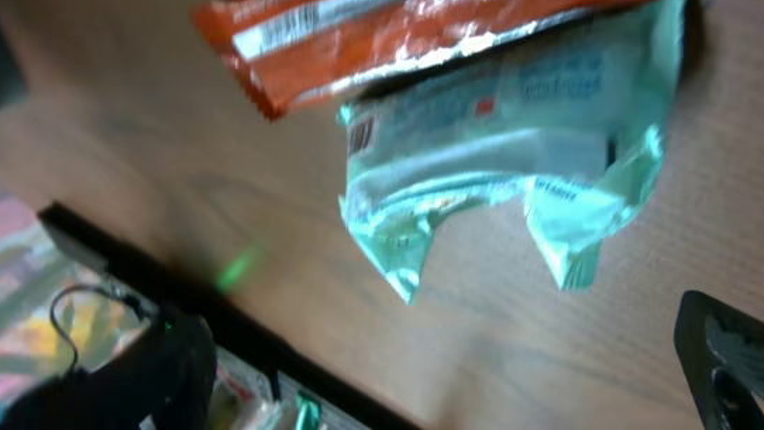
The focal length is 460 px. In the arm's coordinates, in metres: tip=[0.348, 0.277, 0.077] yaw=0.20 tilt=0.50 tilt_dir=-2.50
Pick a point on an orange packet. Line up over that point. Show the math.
Orange packet: pixel (374, 14)
Spot straight below the gripper: (546, 141)
Error right in the picture: about -0.049 m
Error up in the picture: about 0.044 m
Picture right, in the arm's axes = (cos(yaw), sin(yaw)) = (cos(0.20), sin(0.20)) = (0.980, 0.199)
Picture up, in the arm's axes = (-sin(yaw), cos(yaw)) = (-0.199, 0.980)
Move = error right * picture right + error up * picture up = -0.049 * (0.980, 0.199) + 0.044 * (-0.199, 0.980) = (-0.057, 0.033) m
New position = tip + move = (0.348, 0.277) + (-0.057, 0.033) = (0.291, 0.310) m
Length of the move = sqrt((-0.057)^2 + 0.033^2) = 0.066 m
Lined up before moving (within 0.02 m)? 0.066 >= 0.02, so no
